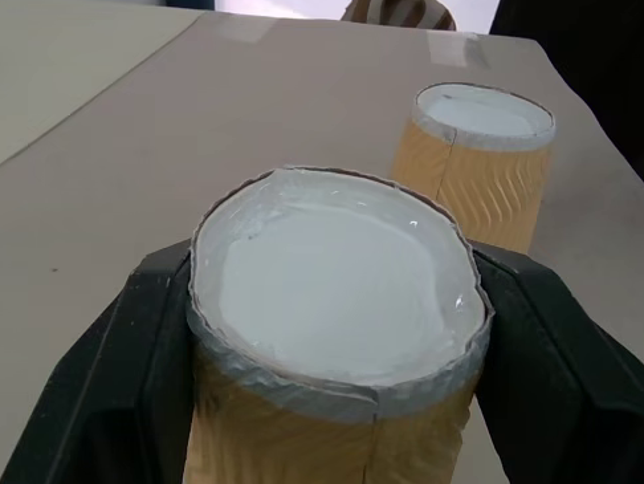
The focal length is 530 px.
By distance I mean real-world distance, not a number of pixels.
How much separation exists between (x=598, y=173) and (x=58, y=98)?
0.391 m

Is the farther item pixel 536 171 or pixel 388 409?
pixel 536 171

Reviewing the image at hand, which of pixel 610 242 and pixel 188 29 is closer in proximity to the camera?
pixel 610 242

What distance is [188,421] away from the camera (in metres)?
0.077

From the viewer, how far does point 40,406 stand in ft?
0.197

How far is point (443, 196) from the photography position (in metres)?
0.191

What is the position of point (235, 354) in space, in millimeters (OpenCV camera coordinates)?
(-12, 15, 69)

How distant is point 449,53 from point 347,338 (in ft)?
1.812

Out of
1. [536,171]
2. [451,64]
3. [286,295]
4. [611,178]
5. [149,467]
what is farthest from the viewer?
[451,64]

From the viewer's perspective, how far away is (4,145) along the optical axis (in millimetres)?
317

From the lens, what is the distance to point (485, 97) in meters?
0.210

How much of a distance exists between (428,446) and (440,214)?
4.0 centimetres

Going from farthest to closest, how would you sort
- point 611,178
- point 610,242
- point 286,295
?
point 611,178 → point 610,242 → point 286,295

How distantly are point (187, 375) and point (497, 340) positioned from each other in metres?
0.047

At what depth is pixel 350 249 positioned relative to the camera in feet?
0.305

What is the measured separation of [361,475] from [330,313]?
0.023 m

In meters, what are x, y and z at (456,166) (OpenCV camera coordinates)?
(0.047, -0.027, 0.185)

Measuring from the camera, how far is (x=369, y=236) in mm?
96

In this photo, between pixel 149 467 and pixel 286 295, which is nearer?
pixel 149 467

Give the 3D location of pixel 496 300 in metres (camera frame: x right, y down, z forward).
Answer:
(0.027, 0.009, 0.084)

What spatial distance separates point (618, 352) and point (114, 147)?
31.9 centimetres

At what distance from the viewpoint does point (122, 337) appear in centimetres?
6.6

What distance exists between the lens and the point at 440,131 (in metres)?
0.184
